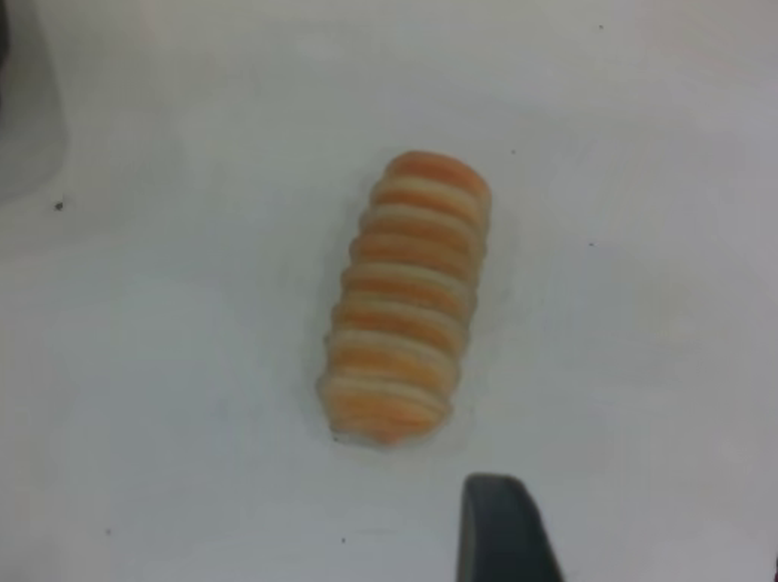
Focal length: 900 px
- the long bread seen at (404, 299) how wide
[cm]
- 6.2 centimetres.
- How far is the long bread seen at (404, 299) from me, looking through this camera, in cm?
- 40.7 centimetres.
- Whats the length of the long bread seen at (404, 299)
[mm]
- 143 millimetres.
